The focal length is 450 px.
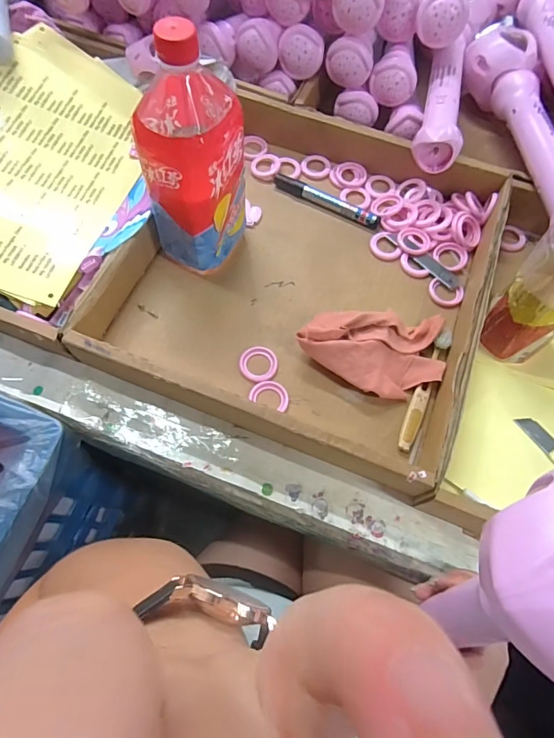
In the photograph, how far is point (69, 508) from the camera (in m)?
0.52

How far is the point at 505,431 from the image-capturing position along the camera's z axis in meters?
0.43

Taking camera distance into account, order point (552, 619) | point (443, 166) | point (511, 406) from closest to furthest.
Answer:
point (552, 619), point (511, 406), point (443, 166)

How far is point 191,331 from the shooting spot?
462 mm

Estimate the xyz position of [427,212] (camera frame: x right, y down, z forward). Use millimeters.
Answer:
(174, -180, 517)

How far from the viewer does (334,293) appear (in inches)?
19.25

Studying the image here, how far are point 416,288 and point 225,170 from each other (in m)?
0.24

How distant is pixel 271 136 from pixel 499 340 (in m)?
0.37

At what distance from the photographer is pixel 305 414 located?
0.43 meters

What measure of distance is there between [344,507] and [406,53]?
0.52 metres

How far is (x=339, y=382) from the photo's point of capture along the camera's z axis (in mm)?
444

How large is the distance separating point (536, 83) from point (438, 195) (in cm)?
17.3

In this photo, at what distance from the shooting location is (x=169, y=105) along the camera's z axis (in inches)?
15.99

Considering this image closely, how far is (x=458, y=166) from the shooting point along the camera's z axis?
0.52m

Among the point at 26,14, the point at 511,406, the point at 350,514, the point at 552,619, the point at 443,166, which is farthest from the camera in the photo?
the point at 26,14

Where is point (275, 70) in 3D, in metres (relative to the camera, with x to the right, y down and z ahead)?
(-0.002, -0.371, 0.557)

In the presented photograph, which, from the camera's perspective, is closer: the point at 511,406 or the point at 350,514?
the point at 350,514

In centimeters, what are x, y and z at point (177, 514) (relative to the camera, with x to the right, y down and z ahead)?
(-22.8, 33.3, 102.6)

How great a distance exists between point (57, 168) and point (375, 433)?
43.7 cm

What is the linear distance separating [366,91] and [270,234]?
0.723ft

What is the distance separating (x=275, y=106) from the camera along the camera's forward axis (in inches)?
20.92

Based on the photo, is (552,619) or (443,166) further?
(443,166)
